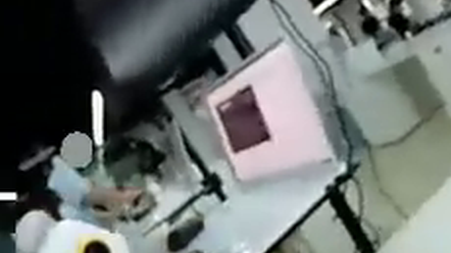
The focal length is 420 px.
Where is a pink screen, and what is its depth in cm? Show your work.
Position in the image: (259, 114)
Endpoints: (248, 66), (285, 169)
Span in the image = √((285 − 248)² + (169 − 66)²) = 109 px
True span ≈ 21.1 cm
Distance = focal length × true span / span in the image = 420 × 21.1 / 109 = 81.3 cm
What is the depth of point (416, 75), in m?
3.575
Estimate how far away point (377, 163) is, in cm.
346.9
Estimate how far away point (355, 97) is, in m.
3.681
